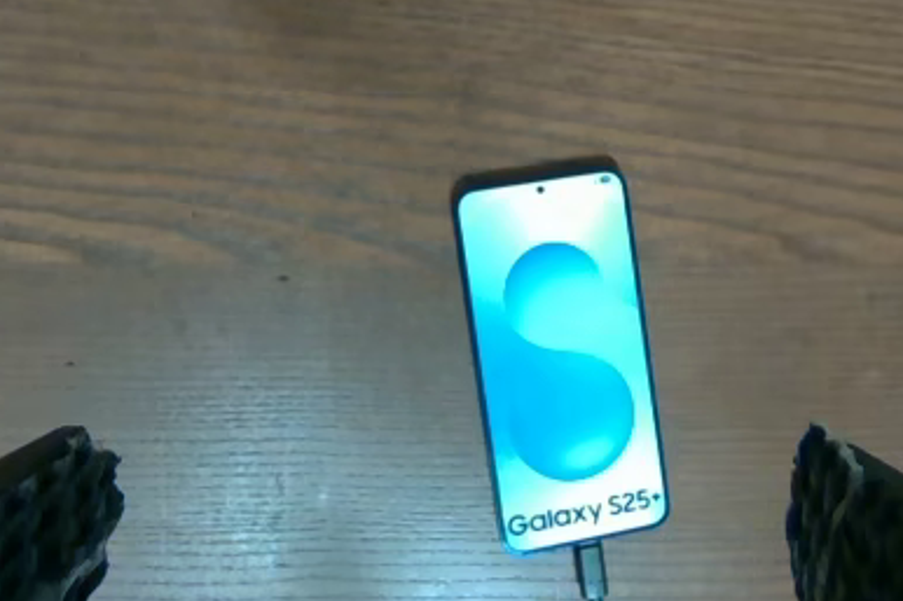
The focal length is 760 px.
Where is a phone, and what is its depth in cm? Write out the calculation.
Location: (555, 309)
Endpoints: (534, 167), (588, 537)
Size in the image = sqrt((588 - 534)**2 + (537 - 167)**2) = 374 px
Physical size ~ 15.9 cm
Distance from the camera = focal length * physical size / size in the image = 760 * 15.9 / 374 = 32.3 cm
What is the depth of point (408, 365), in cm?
32.0
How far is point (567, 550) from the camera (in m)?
0.330
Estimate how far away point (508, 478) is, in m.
0.318
